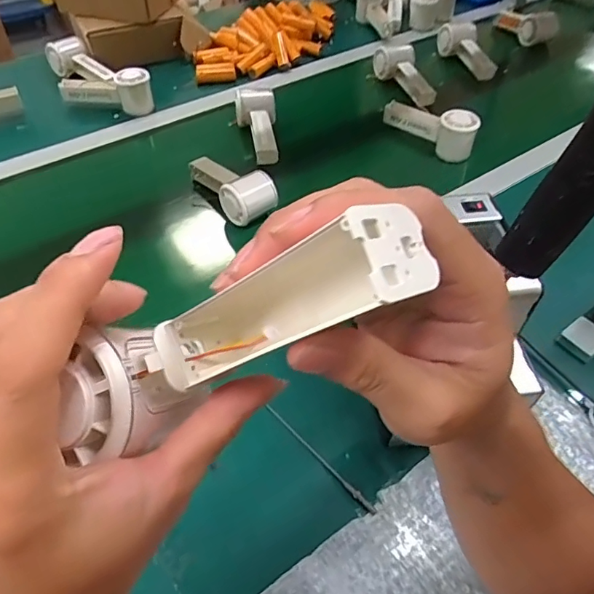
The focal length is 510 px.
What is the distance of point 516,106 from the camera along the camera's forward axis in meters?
1.185

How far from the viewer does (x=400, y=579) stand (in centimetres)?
39.5

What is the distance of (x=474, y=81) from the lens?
1004 millimetres

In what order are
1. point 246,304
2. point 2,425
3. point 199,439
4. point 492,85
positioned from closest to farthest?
point 2,425, point 199,439, point 246,304, point 492,85

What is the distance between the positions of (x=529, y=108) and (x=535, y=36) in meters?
0.156

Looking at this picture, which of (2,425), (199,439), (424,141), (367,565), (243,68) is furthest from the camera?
(243,68)

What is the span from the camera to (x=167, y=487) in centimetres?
18.1

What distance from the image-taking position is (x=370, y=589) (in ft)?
1.281

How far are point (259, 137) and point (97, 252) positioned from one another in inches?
26.62

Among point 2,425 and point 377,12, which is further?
point 377,12

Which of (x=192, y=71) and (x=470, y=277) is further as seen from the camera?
(x=192, y=71)

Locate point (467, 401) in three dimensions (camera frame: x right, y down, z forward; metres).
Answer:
(0.063, 0.038, 0.186)

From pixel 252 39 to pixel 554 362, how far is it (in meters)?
0.804

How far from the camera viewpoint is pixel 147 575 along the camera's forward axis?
39.9 cm

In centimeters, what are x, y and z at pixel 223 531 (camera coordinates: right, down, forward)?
(-6.3, 19.8, 42.8)

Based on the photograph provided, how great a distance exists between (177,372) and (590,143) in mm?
236

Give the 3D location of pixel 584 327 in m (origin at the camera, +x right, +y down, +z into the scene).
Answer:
(0.311, 0.033, 0.545)

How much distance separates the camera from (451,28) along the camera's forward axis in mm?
1000

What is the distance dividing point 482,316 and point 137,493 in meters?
0.133

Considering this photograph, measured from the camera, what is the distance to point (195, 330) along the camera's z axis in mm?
212

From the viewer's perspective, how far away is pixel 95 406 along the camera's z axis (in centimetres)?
18.2

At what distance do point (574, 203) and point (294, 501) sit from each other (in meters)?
0.322

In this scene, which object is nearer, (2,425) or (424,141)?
(2,425)
